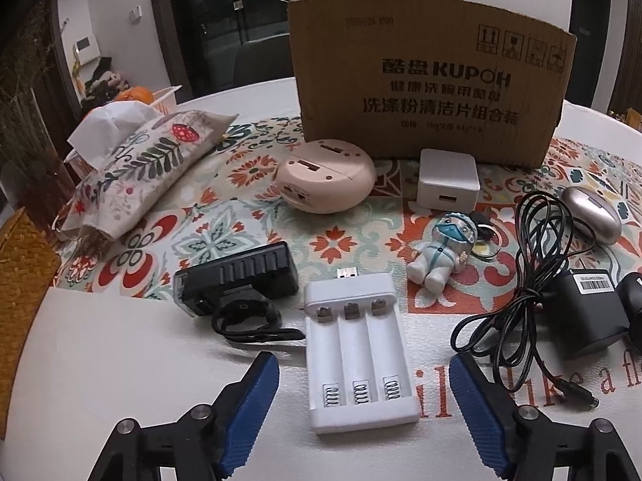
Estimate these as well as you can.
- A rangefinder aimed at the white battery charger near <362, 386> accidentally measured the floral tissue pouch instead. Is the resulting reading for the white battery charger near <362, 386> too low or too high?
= too high
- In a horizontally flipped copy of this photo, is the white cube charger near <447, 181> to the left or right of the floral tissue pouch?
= left
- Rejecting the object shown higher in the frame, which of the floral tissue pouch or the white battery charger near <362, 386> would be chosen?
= the white battery charger
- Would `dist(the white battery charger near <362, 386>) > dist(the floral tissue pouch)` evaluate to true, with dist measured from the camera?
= no
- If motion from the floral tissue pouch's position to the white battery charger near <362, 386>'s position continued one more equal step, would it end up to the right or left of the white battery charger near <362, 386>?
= right
